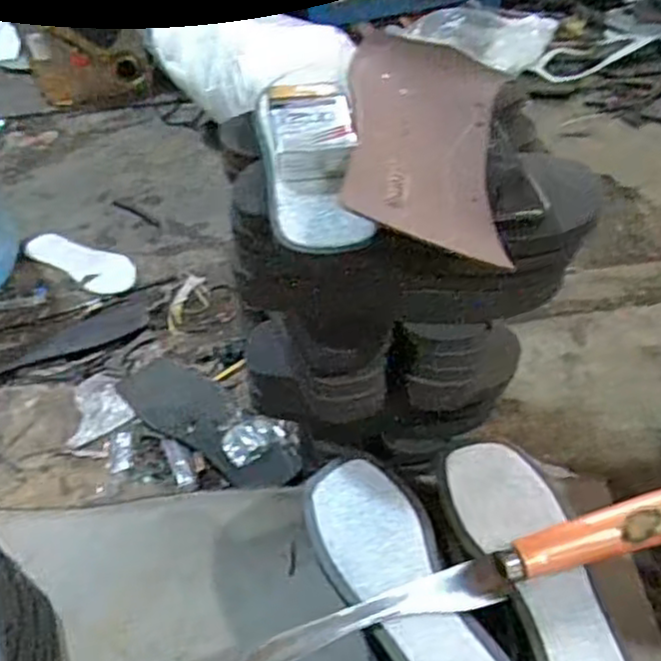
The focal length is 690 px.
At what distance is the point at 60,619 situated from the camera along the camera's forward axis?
661mm

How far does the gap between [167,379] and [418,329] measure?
0.445 metres

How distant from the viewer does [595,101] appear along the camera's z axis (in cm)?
130.2

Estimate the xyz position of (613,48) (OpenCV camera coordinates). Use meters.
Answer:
(0.548, -0.546, 1.339)

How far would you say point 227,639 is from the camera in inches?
25.54

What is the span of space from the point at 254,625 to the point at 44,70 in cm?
122.0

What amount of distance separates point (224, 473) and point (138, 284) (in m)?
0.411

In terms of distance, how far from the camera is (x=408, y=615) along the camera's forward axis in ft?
1.603

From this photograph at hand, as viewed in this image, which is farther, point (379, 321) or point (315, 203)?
point (379, 321)

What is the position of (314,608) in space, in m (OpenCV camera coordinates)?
(-0.015, 0.262, 0.650)

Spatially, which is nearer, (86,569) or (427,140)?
(427,140)

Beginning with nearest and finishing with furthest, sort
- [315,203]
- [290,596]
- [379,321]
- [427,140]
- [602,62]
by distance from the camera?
[315,203], [427,140], [379,321], [290,596], [602,62]

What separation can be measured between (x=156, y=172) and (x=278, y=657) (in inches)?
38.57

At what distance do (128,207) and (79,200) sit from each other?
98mm

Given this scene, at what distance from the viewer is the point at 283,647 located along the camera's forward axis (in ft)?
1.602

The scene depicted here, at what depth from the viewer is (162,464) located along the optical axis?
2.601ft

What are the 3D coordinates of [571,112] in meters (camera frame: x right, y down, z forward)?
(0.459, -0.415, 1.316)

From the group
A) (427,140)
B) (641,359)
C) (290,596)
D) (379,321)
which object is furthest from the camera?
(641,359)

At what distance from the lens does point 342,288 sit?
55.7 centimetres

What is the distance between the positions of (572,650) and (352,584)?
0.158 m

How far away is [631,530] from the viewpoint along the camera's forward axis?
1.614 feet

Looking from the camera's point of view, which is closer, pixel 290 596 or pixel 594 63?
pixel 290 596

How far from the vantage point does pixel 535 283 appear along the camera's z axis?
0.520 metres
